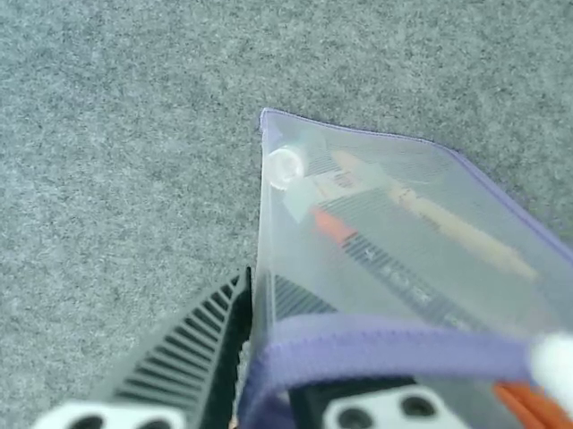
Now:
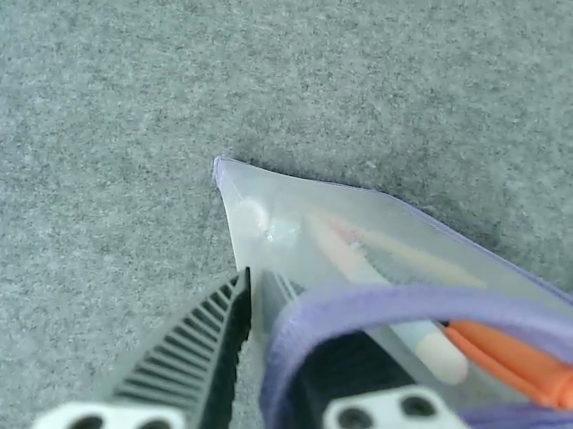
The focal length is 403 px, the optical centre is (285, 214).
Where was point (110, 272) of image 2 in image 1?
[156, 200]
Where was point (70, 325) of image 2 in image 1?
[104, 244]
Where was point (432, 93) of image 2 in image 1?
[544, 98]
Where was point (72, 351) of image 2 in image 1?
[101, 272]
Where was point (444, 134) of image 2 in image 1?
[543, 146]
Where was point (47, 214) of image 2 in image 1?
[103, 122]
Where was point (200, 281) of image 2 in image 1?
[247, 235]
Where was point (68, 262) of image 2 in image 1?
[115, 178]
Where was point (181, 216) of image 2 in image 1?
[243, 161]
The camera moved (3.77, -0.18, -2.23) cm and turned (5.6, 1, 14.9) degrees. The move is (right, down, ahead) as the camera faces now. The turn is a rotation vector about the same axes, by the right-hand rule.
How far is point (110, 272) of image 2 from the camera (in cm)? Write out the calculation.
Match in image 1: (156, 200)
Lens distortion: small
With the camera's turn undone = (156, 200) rotated by (-5.6, -1, -14.9) degrees = (153, 274)
Shift in x = 153 - 110 = 43 px
Pixels from centre = 153 - 285 = -132 px
Depth = (focal length · move right - pixels from centre · move ahead) / shift = (403 · 3.77 - (-132) · (-2.23)) / 43 = (1519.31 - 294.36) / 43 = 1224.95 / 43 = 28.5 cm
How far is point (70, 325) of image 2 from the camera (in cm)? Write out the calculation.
Match in image 1: (104, 244)
Lens distortion: small
With the camera's turn undone = (104, 244) rotated by (-5.6, -1, -14.9) degrees = (112, 332)
Shift in x = 112 - 70 = 42 px
Pixels from centre = 112 - 285 = -173 px
Depth = (focal length · move right - pixels from centre · move ahead) / shift = (403 · 3.77 - (-173) · (-2.23)) / 42 = (1519.31 - 385.79) / 42 = 1133.52 / 42 = 27.0 cm
